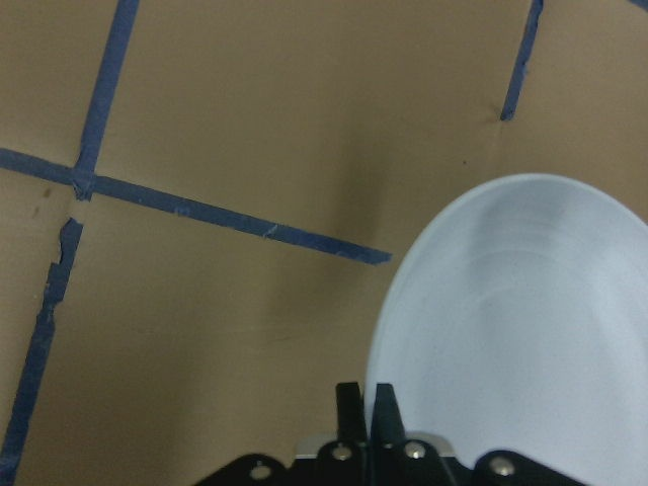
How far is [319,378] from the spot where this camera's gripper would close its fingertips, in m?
0.13

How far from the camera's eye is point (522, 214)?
209 millimetres

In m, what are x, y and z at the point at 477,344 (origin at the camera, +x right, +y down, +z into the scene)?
(0.065, 0.045, 0.205)

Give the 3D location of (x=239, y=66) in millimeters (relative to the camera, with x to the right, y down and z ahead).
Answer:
(-51, -100, 266)

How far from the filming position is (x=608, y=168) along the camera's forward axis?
1.101 feet

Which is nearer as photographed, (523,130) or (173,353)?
(173,353)

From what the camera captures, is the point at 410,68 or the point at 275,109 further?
the point at 410,68

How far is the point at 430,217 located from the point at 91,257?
0.20m

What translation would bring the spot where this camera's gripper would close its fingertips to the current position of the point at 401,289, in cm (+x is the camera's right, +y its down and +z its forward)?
(1.9, -3.9, 3.8)

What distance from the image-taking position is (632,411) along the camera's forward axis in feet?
0.71

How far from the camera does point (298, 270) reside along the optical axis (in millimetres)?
279

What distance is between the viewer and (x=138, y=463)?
0.26m

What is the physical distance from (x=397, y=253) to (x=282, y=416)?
0.397 ft

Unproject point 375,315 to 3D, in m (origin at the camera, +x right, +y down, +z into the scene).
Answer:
(0.029, 0.046, 0.292)

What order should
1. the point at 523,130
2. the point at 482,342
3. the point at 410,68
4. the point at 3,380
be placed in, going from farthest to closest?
the point at 523,130
the point at 410,68
the point at 3,380
the point at 482,342

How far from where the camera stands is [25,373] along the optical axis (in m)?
0.24

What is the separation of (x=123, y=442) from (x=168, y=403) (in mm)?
31

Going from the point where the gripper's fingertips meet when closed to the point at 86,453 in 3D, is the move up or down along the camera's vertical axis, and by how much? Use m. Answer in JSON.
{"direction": "down", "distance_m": 0.056}

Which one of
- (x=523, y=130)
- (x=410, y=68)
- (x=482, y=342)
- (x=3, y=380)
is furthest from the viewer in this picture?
(x=523, y=130)

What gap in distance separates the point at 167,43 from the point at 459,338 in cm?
21.5

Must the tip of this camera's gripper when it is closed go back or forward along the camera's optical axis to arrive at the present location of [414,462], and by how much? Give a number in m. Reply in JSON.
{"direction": "back", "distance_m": 0.052}

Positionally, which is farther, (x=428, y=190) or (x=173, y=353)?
(x=428, y=190)

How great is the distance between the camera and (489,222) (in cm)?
20.4

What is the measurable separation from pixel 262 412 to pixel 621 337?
0.19 metres

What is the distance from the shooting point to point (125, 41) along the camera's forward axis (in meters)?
0.25

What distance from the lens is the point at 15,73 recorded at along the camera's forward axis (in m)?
0.24

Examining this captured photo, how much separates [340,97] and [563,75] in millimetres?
162
